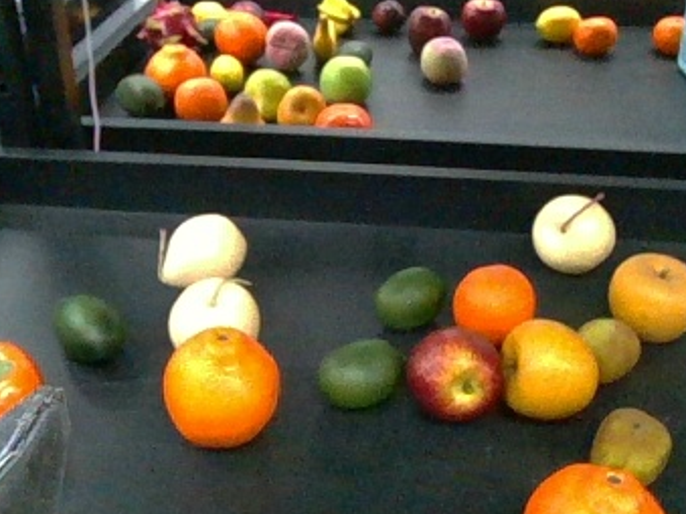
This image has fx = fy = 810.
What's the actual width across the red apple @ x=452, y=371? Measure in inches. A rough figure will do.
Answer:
approx. 3 inches
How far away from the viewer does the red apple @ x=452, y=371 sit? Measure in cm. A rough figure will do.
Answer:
approx. 67 centimeters
